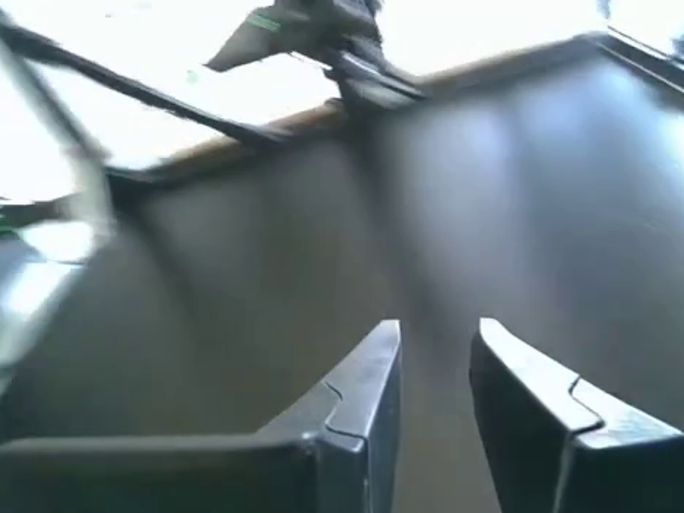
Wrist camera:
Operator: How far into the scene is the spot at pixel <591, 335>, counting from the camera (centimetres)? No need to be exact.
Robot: I'd estimate 27 centimetres.
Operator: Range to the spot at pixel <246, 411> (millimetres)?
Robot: 320 millimetres.
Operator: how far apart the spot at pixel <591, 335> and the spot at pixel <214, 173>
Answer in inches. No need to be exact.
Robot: My estimate is 17 inches.
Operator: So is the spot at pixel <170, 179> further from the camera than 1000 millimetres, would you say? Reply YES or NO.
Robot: NO.
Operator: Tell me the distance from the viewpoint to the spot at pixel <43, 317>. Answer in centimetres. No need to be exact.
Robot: I'd estimate 47 centimetres.
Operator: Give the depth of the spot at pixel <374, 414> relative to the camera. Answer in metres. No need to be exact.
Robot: It's roughly 0.06 metres from the lens.
